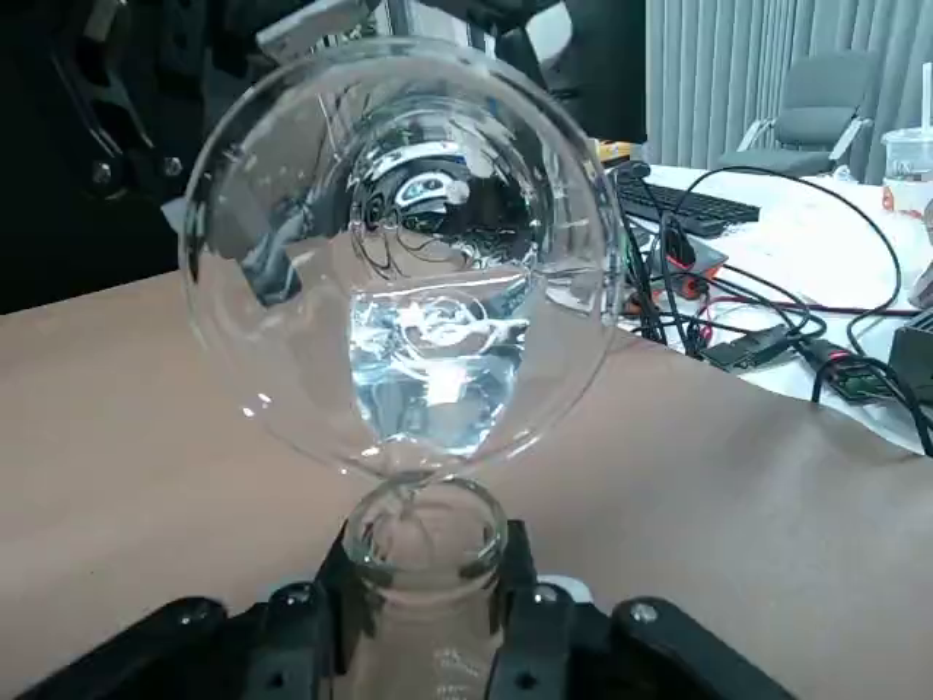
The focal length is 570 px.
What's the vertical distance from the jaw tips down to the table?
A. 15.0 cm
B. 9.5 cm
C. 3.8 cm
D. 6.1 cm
A.
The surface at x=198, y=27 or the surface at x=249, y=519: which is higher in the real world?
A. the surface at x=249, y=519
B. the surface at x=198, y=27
B.
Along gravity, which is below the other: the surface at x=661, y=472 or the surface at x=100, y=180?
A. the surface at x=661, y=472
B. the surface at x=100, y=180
A.
